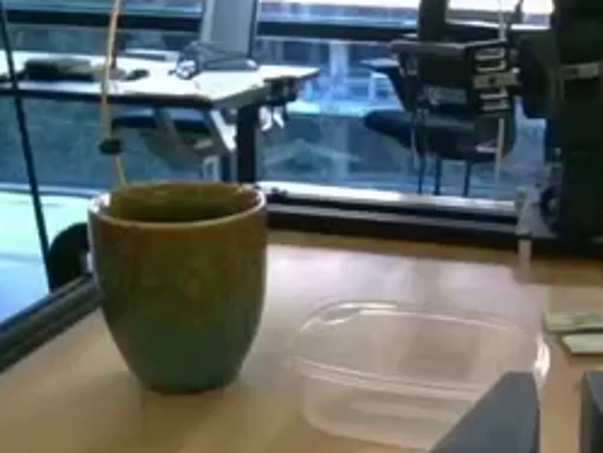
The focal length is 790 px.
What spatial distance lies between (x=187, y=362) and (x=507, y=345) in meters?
0.200

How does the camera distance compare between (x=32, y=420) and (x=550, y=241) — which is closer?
(x=32, y=420)

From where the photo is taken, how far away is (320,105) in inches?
133.03

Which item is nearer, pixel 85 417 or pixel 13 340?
pixel 85 417

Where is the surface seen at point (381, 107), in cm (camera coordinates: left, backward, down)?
(-33.9, -326.5, -48.7)

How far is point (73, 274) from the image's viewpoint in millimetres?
740

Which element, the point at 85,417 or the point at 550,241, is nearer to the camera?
the point at 85,417

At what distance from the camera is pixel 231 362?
1.622 ft

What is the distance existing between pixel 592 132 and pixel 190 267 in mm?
400

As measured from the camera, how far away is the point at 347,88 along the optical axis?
10.888 feet

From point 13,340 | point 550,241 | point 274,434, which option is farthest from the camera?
point 550,241

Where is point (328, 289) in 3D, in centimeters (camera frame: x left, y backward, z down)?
(-2.4, -65.8, 5.2)

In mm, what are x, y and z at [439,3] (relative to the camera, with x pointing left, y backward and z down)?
(-237, -1336, -378)

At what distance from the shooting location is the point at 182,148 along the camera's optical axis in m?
2.840

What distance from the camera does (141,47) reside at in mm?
3531

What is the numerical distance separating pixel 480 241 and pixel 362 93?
2616 mm

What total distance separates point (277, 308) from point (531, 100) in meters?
0.250

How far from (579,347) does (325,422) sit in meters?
0.201

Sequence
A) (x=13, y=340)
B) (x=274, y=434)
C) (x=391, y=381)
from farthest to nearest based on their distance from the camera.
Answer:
1. (x=13, y=340)
2. (x=391, y=381)
3. (x=274, y=434)

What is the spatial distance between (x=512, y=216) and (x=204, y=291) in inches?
16.32

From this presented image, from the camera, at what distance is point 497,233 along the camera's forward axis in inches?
29.21

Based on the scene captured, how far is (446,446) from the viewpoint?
7.8 cm

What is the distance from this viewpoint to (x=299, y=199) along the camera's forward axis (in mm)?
856
